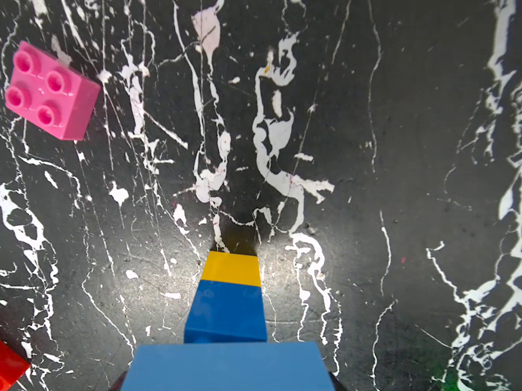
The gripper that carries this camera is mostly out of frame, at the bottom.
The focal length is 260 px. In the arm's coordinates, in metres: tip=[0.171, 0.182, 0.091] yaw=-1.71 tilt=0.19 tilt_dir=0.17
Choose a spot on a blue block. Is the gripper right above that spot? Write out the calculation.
Blue block: pixel (228, 316)
Going straight down, the gripper lands at: (233, 383)
Gap right in the image ≈ -0.004 m
Gap up in the image ≈ 0.012 m
Image right, in the arm's axes = (cos(yaw), sin(yaw)) = (cos(-1.71), sin(-1.71)) = (-0.139, -0.990)
Image up, in the arm's axes = (-sin(yaw), cos(yaw)) = (0.990, -0.139)
Move = gap right × image right + gap up × image up = -0.004 × (-0.139, -0.990) + 0.012 × (0.990, -0.139) = (0.012, 0.002) m
New position = tip + move = (0.171, 0.182) + (0.012, 0.002) = (0.183, 0.184) m
Distance to move = √(0.012² + 0.002²) = 0.012 m
Lined up (within 0.02 m)? 0.012 < 0.02, so yes
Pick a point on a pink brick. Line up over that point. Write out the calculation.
Pink brick: pixel (52, 96)
Going straight down, the gripper lands at: (233, 383)
Gap right in the image ≈ -0.097 m
Gap up in the image ≈ 0.102 m
Image right, in the arm's axes = (cos(yaw), sin(yaw)) = (cos(-1.71), sin(-1.71)) = (-0.139, -0.990)
Image up, in the arm's axes = (-sin(yaw), cos(yaw)) = (0.990, -0.139)
Move = gap right × image right + gap up × image up = -0.097 × (-0.139, -0.990) + 0.102 × (0.990, -0.139) = (0.114, 0.082) m
New position = tip + move = (0.171, 0.182) + (0.114, 0.082) = (0.285, 0.264) m
Distance to move = √(0.114² + 0.082²) = 0.140 m
Already lined up (within 0.02 m)? 0.140 ≥ 0.02, so no
